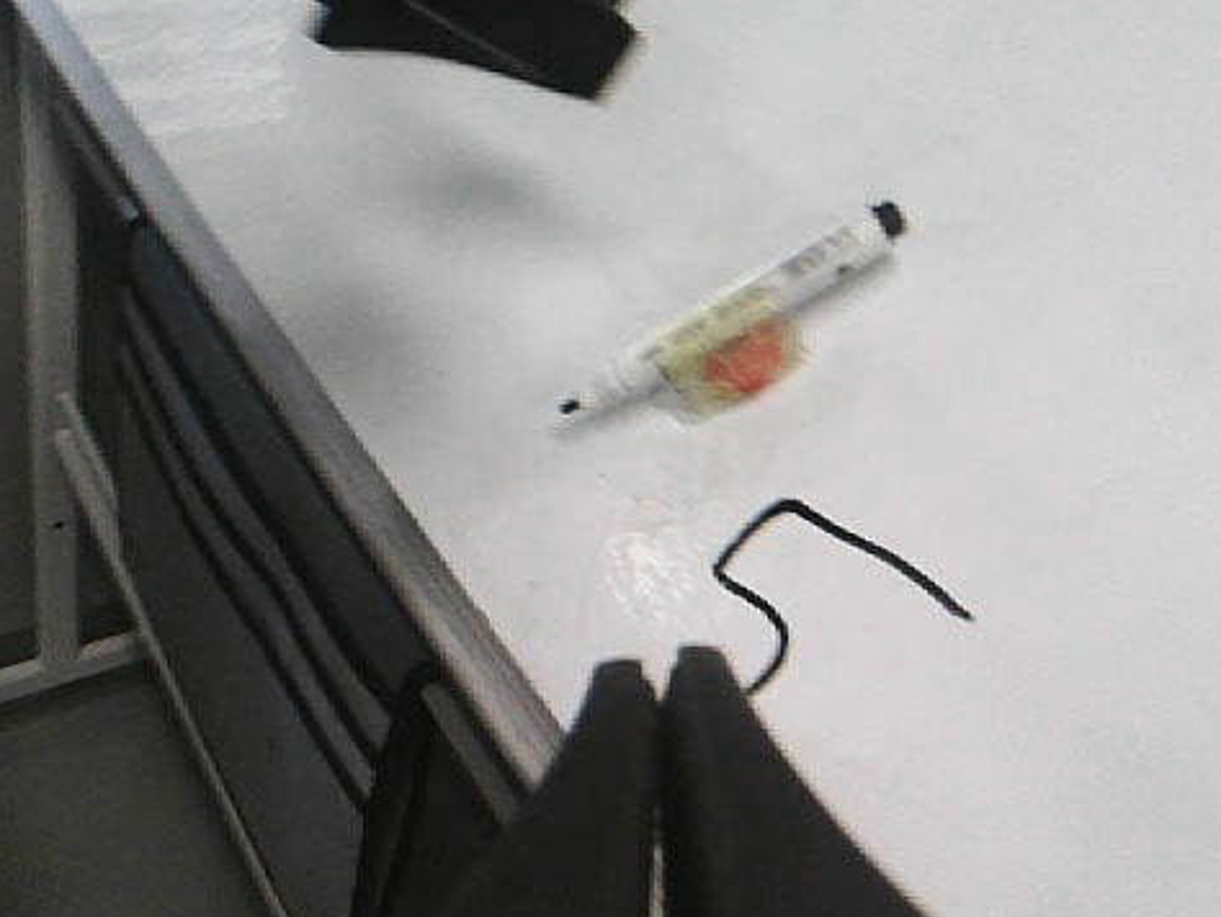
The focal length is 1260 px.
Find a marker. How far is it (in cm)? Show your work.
Pixel: (848, 251)
Opposite edges: (563, 411), (903, 216)
Size in pixels = √((903 - 563)² + (411 - 216)²) = 392 px
Actual size ≈ 13.8 cm
Depth = focal length × actual size / size in pixels = 1260 × 13.8 / 392 = 44.4 cm
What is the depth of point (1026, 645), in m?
0.352
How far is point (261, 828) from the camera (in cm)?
78.0
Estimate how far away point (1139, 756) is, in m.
0.329
